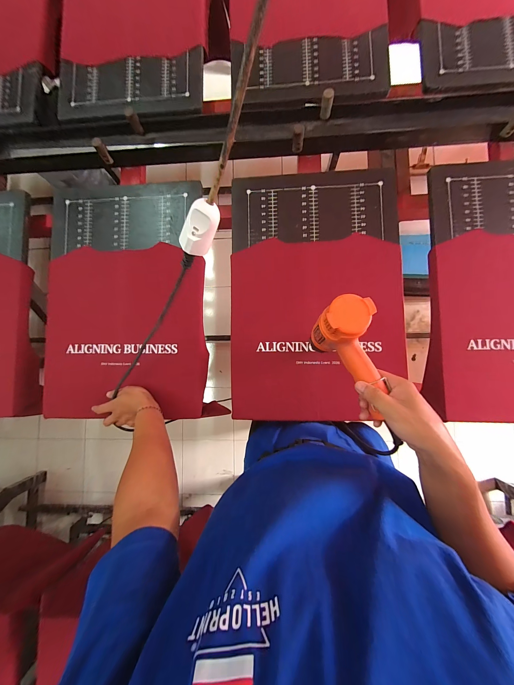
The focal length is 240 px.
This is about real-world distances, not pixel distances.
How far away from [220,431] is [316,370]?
1108 mm

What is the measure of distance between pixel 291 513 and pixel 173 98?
3.150 feet

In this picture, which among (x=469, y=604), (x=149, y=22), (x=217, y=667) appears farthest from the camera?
(x=149, y=22)

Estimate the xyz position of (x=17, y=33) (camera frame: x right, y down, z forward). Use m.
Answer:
(-0.954, -1.231, 0.946)

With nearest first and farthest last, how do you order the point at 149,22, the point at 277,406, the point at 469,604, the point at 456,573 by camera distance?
the point at 469,604 → the point at 456,573 → the point at 277,406 → the point at 149,22

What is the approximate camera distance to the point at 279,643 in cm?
16.5

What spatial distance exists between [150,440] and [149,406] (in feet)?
0.316

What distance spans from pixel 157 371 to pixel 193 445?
1.080 metres

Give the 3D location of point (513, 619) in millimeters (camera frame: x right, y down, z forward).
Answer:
(198, 214, 184)

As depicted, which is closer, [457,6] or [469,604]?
[469,604]

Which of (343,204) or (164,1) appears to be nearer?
(343,204)

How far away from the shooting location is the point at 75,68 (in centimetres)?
65.3

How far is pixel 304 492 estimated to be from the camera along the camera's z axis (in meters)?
0.300

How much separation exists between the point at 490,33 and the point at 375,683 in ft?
3.876

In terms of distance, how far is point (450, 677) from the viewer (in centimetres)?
14.9

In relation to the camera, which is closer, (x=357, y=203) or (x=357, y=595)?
(x=357, y=595)

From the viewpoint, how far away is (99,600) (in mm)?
235

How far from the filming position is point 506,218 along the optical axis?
0.555 metres

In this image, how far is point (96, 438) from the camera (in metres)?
1.643

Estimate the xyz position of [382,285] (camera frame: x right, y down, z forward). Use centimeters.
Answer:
(29.0, -13.1, 55.0)

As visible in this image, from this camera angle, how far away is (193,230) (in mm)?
300

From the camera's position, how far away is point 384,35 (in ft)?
1.993

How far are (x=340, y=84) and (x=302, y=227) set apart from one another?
376mm
